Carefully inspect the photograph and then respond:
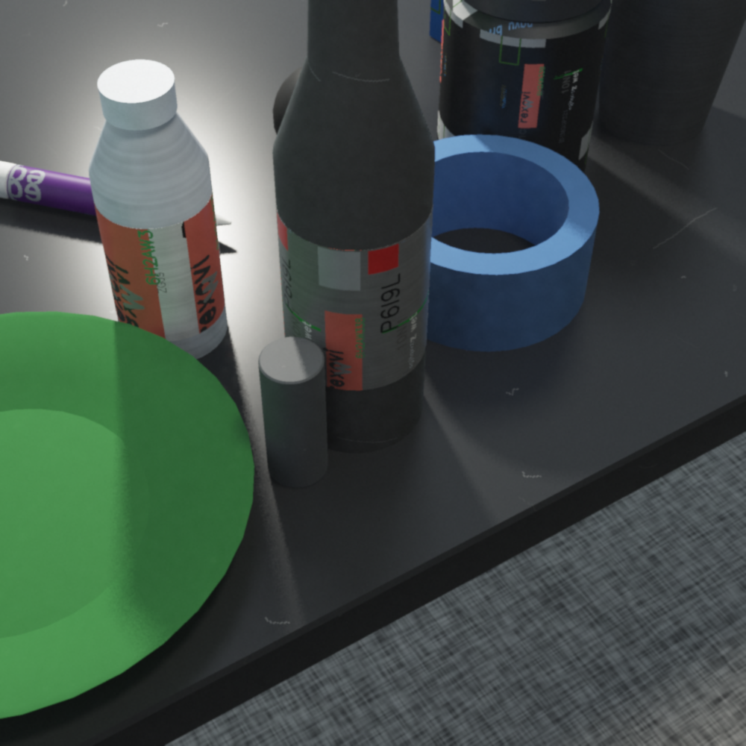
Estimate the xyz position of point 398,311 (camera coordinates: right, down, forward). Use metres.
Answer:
(0.010, -0.024, 0.484)

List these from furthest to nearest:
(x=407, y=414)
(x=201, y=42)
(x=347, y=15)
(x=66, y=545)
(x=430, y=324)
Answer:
1. (x=201, y=42)
2. (x=430, y=324)
3. (x=407, y=414)
4. (x=66, y=545)
5. (x=347, y=15)

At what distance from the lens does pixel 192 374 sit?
0.541m

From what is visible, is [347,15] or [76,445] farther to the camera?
[76,445]

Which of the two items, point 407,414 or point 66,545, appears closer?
point 66,545

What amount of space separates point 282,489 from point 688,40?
0.315 meters

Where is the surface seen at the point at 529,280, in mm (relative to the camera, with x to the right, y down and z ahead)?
(69, -41, 551)

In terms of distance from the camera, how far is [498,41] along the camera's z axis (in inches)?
22.84

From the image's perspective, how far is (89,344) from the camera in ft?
1.833

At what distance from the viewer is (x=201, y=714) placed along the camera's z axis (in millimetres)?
474

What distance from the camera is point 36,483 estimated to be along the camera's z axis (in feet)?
1.707

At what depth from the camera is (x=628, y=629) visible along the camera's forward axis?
1343mm

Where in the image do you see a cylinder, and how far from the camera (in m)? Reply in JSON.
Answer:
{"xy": [294, 410], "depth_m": 0.488}

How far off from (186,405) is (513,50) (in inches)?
8.84

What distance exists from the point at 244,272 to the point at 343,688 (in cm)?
77.4

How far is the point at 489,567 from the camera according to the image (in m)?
0.528

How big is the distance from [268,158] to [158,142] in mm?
188

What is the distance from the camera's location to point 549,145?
0.621 metres
